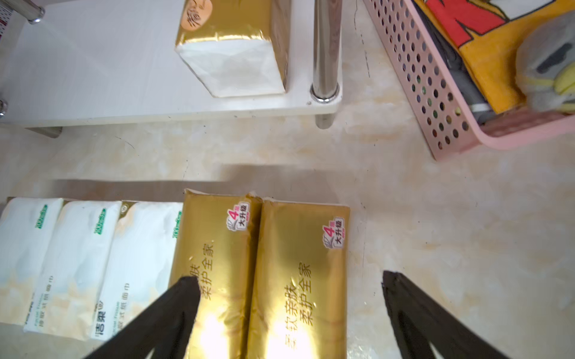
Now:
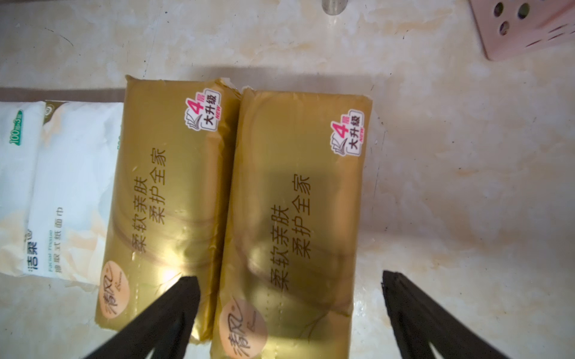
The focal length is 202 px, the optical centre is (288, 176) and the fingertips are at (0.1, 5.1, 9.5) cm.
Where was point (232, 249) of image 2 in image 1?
[257, 318]
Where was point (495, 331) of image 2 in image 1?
out of view
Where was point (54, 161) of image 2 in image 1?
[125, 246]
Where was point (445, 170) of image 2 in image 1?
[415, 244]
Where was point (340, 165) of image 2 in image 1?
[330, 256]
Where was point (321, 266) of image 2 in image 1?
[320, 331]
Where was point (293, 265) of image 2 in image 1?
[300, 331]
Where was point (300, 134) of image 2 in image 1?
[302, 234]
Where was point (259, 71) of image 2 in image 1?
[272, 168]
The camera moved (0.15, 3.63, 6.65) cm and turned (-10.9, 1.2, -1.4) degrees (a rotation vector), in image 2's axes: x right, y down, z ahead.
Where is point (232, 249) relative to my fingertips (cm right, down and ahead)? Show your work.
Same point in image 1: (257, 318)
Lens distortion: small
Corrected for the turn = (257, 318) rotated by (10.9, -1.2, 1.4) degrees = (253, 266)
Shift in x = 253 - 232 = 21 px
Pixels from centre = 253 - 288 = -35 px
Depth = (focal length * move right - pixels from centre * move ahead) / shift = (202 * 0.15 - (-35) * 6.65) / 21 = (30.3 - (-232.75)) / 21 = 263.05 / 21 = 12.5 cm
Right of the camera ≈ -3.5 cm
Down from the camera ≈ 4.2 cm
From the fingertips = (right, down, depth) - fingertips = (-3.5, 4.2, 12.5) - (0.1, 5.1, 9.5) = (-3.6, -0.9, 3.0) cm
If I closed now, would that point be between the fingertips? no
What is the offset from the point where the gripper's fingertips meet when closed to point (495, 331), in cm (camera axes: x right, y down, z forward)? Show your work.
Same point in image 1: out of view, so can't triangulate
Depth ≈ 16.5 cm
Right of the camera ≈ 17.0 cm
Down from the camera ≈ 11.9 cm
From the fingertips = (right, down, depth) - fingertips = (17.0, 11.9, 16.5) - (0.1, 5.1, 9.5) = (16.9, 6.8, 7.0) cm
If I closed now, would that point be between the fingertips? no
